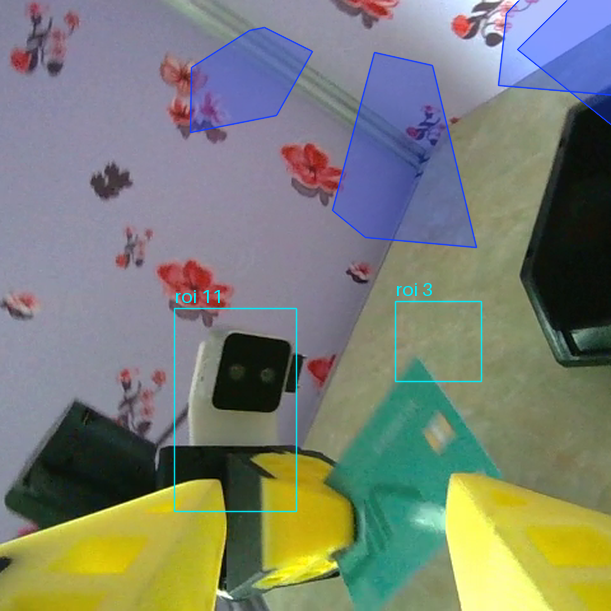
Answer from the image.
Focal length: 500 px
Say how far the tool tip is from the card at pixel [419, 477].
Around 8.3 cm, I'd say.
